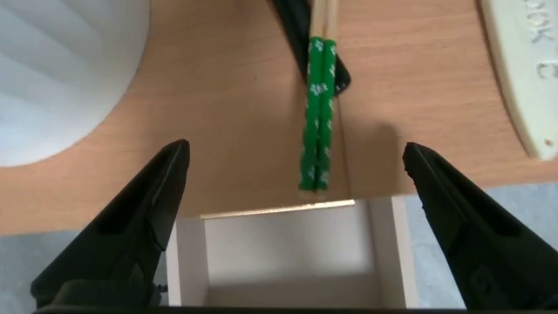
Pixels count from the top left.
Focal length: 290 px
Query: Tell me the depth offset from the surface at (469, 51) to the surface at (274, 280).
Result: The range offset of the surface at (274, 280) beyond the surface at (469, 51) is 0.337m.
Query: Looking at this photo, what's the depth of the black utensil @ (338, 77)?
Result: In this image, the depth of the black utensil @ (338, 77) is roughly 0.144m.
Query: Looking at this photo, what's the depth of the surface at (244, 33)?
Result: The surface at (244, 33) sits 0.154m from the camera.
